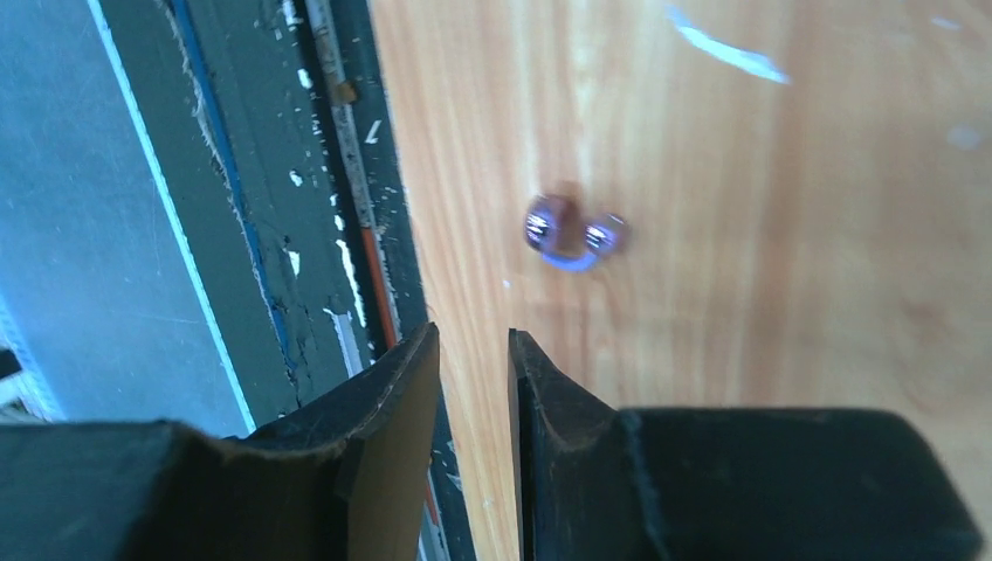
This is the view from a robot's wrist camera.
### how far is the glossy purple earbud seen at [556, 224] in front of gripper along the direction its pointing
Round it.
0.03 metres

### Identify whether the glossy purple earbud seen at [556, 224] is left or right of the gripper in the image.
right

